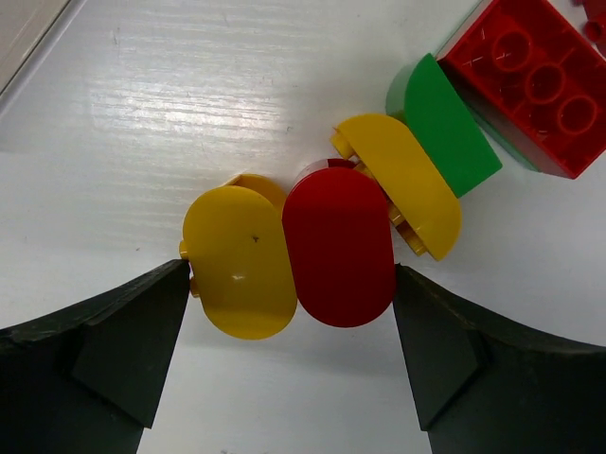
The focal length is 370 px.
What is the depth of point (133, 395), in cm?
10.4
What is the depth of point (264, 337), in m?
0.150
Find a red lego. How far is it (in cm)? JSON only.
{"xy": [516, 61], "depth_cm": 12.2}
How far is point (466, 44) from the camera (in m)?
0.121
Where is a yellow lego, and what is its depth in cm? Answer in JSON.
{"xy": [426, 217], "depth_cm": 13.6}
